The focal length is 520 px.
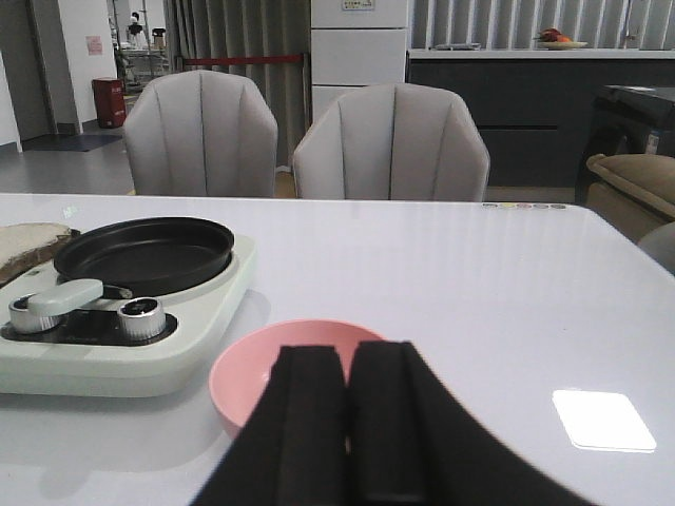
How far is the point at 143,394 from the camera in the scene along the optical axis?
0.378 m

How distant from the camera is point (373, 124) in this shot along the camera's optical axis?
135.4 cm

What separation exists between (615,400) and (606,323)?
0.429ft

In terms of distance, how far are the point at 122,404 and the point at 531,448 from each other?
0.305 m

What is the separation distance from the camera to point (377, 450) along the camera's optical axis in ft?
0.267

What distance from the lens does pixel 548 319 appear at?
0.530 meters

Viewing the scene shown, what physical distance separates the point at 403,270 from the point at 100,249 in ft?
1.129

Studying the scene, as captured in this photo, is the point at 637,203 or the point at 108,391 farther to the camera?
the point at 637,203

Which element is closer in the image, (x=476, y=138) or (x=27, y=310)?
(x=27, y=310)

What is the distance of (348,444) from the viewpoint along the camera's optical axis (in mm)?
84

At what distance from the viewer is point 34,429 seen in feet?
1.258

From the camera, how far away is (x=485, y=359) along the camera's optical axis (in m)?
0.464

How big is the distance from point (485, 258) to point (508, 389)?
0.276 m

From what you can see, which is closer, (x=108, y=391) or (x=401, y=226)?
(x=108, y=391)

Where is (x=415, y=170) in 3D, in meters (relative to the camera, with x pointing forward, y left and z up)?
(1.334, -0.206, 0.181)

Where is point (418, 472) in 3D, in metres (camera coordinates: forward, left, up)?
(0.077, -0.012, -0.034)

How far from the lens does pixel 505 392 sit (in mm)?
421

